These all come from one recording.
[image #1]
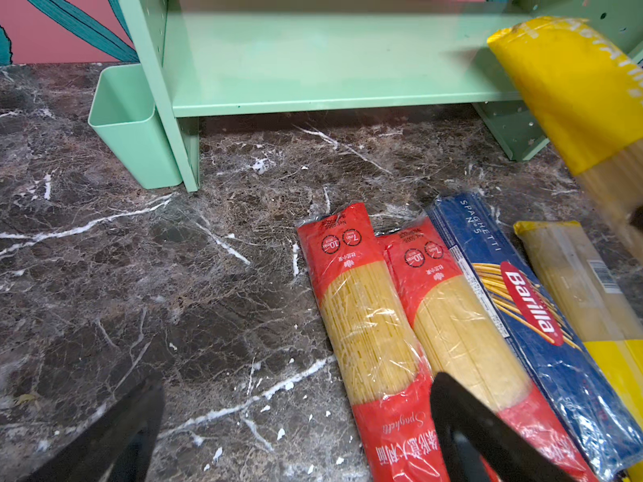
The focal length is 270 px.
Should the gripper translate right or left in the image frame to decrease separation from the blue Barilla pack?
Right.
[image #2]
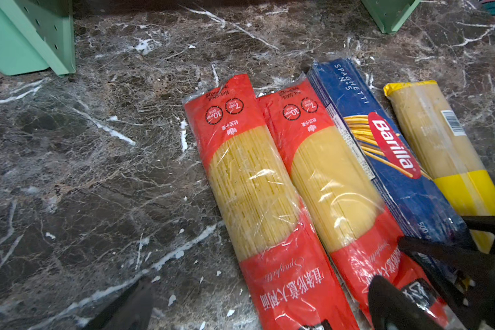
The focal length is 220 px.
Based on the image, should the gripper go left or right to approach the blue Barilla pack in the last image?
Right.
